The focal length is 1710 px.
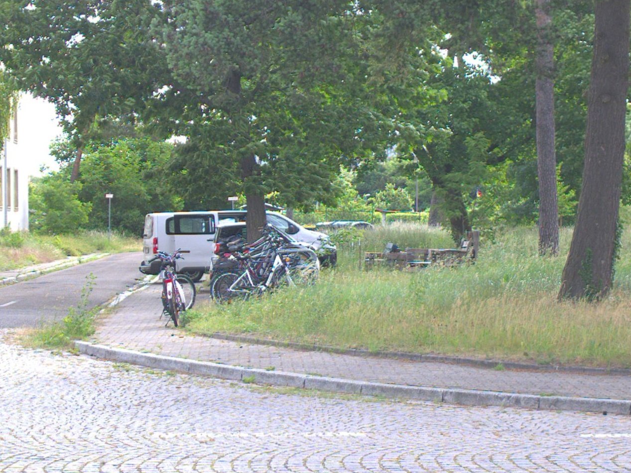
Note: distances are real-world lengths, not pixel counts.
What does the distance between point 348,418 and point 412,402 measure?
1.93 metres

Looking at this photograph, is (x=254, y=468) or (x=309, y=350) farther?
(x=309, y=350)

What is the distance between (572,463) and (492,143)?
4483cm

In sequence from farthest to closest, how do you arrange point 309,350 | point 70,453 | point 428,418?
point 309,350, point 428,418, point 70,453

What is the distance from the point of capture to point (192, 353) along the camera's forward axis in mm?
19183

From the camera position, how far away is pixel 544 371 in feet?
54.5

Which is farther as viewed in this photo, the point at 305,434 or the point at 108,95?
the point at 108,95

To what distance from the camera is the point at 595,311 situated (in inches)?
846

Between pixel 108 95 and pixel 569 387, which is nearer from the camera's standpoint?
pixel 569 387

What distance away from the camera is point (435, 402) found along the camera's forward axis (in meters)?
15.3

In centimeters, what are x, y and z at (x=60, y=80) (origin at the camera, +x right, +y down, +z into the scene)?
(-514, -314, 3434)

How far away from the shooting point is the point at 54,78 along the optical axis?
34.1 metres

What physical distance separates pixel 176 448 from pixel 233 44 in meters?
8.10

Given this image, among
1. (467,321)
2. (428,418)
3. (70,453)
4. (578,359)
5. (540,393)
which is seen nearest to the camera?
(70,453)

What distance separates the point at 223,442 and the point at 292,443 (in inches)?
19.3

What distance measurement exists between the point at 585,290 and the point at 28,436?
13109mm

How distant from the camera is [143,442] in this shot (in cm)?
1164

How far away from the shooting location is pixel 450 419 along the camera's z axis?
13.4m

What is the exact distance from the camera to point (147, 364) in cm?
1897

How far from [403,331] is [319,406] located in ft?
15.5

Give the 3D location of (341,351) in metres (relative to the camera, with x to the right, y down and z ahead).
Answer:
(0.29, 1.25, 18.77)

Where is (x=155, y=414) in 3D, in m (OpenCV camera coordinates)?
(-1.29, 1.42, 13.72)

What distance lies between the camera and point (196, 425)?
1264cm
